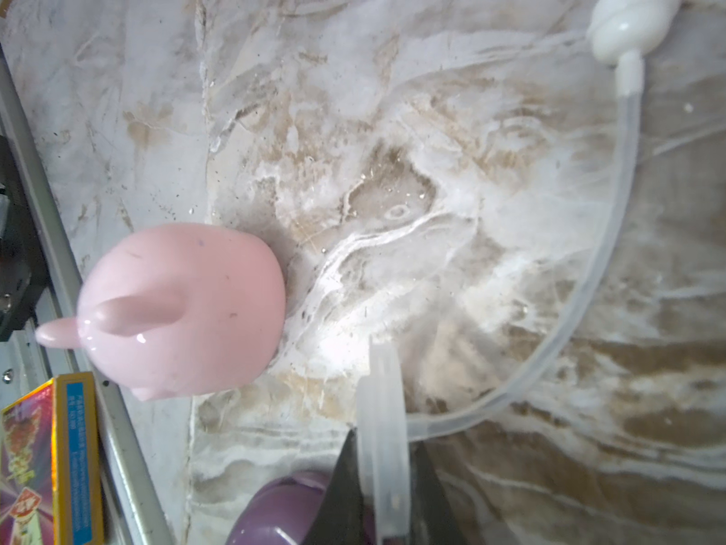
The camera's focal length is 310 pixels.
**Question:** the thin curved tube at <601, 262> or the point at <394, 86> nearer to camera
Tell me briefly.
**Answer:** Should be the thin curved tube at <601, 262>.

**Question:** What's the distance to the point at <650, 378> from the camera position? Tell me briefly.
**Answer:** Depth: 7.3 centimeters.

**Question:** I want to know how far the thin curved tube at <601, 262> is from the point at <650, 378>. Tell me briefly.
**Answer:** I'd say 3.0 centimeters.

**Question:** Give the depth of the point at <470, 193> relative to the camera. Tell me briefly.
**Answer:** Somewhere near 10.1 centimeters.

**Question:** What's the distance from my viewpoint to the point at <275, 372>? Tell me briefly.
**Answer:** About 13.3 centimeters from the camera.

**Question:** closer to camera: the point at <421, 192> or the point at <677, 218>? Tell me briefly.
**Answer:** The point at <677, 218> is the nearer one.

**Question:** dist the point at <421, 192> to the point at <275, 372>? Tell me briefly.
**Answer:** About 9.2 centimeters, straight-line.

